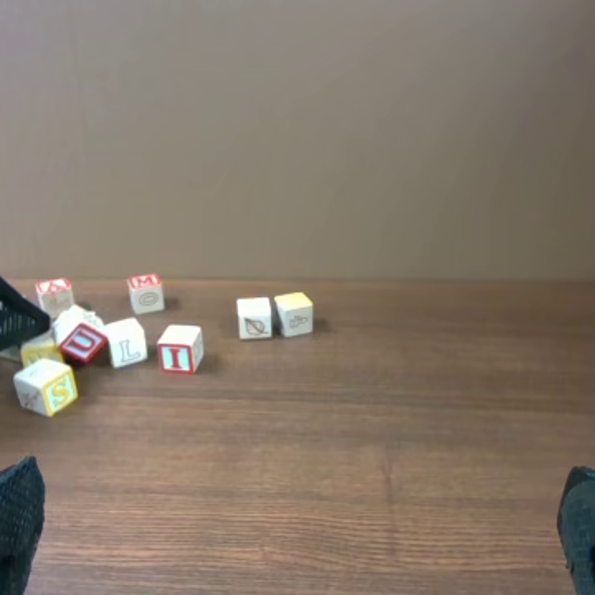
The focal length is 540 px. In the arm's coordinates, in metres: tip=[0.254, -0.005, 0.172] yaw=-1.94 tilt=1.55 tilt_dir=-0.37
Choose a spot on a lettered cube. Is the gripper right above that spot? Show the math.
Lettered cube: at (45, 382)
Going straight down, the gripper lands: below the picture
Error right in the picture ~ -0.188 m
Error up in the picture ~ 0.254 m
Picture right, in the arm's axes = (cos(yaw), sin(yaw)) = (cos(-1.94), sin(-1.94)) = (-0.361, -0.933)
Picture up, in the arm's axes = (-sin(yaw), cos(yaw)) = (0.933, -0.361)
Move = error right * picture right + error up * picture up = -0.188 * (-0.361, -0.933) + 0.254 * (0.933, -0.361) = (0.305, 0.084) m
New position = tip + move = (0.254, -0.005) + (0.305, 0.084) = (0.559, 0.079) m
Distance to move = sqrt(0.305**2 + 0.084**2) = 0.316 m
Lined up (within 0.02 m)? 0.316 >= 0.02, so no
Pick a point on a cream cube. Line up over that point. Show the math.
Cream cube: at (253, 306)
Going straight down, the gripper lands: below the picture
Error right in the picture ~ -0.047 m
Error up in the picture ~ 0.381 m
Picture right, in the arm's axes = (cos(yaw), sin(yaw)) = (cos(-1.94), sin(-1.94)) = (-0.361, -0.933)
Picture up, in the arm's axes = (-sin(yaw), cos(yaw)) = (0.933, -0.361)
Move = error right * picture right + error up * picture up = -0.047 * (-0.361, -0.933) + 0.381 * (0.933, -0.361) = (0.372, -0.094) m
New position = tip + move = (0.254, -0.005) + (0.372, -0.094) = (0.626, -0.099) m
Distance to move = sqrt(0.372**2 + (-0.094)**2) = 0.384 m
Lined up before moving (within 0.02 m)? 0.384 >= 0.02, so no
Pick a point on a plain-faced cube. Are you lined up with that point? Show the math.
Plain-faced cube: at (295, 306)
Going straight down, the gripper lands: below the picture
Error right in the picture ~ -0.008 m
Error up in the picture ~ 0.382 m
Picture right, in the arm's axes = (cos(yaw), sin(yaw)) = (cos(-1.94), sin(-1.94)) = (-0.361, -0.933)
Picture up, in the arm's axes = (-sin(yaw), cos(yaw)) = (0.933, -0.361)
Move = error right * picture right + error up * picture up = -0.008 * (-0.361, -0.933) + 0.382 * (0.933, -0.361) = (0.359, -0.130) m
New position = tip + move = (0.254, -0.005) + (0.359, -0.130) = (0.613, -0.135) m
Distance to move = sqrt(0.359**2 + (-0.130)**2) = 0.382 m
Lined up (within 0.02 m)? 0.382 >= 0.02, so no
